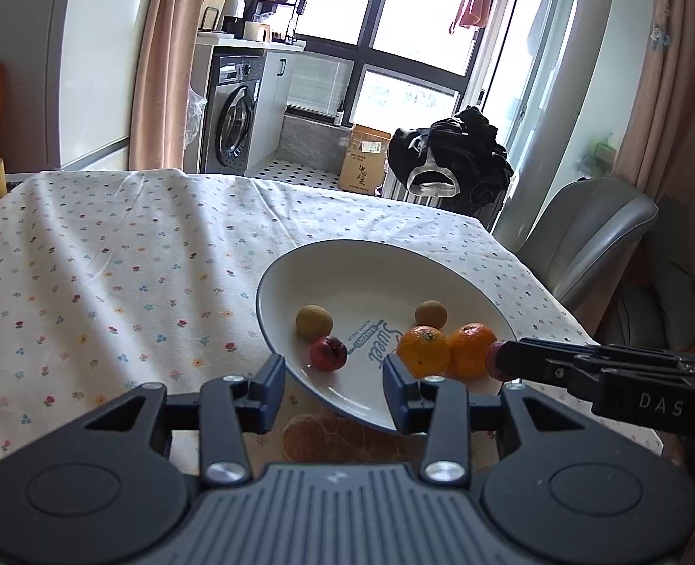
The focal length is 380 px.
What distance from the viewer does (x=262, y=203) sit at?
1.502 feet

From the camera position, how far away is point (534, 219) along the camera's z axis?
4.184 ft

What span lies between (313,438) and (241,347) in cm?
8.7

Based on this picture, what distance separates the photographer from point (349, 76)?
2548 mm

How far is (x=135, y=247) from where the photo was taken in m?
0.317

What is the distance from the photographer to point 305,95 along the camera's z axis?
2649 millimetres

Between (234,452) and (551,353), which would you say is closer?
(234,452)

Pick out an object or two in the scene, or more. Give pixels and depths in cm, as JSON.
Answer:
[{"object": "flowered tablecloth", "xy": [89, 265], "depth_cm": 27.1}, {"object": "small red fruit", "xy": [327, 353], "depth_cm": 24.7}, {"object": "white plate", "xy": [290, 286], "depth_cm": 29.1}]

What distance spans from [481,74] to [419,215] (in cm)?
231.6

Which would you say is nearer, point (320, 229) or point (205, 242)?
point (205, 242)

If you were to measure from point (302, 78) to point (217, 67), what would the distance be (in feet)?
4.569

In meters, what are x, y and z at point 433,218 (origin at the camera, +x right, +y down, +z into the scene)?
(0.133, -0.099, 0.562)

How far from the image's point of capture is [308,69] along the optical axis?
2539 mm

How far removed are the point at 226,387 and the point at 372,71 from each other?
2.924 meters

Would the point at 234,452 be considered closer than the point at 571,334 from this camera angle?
Yes

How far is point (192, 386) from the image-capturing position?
0.221 m

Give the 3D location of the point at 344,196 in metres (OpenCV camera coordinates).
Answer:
(-0.005, -0.127, 0.543)

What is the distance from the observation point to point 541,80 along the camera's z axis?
1262 mm
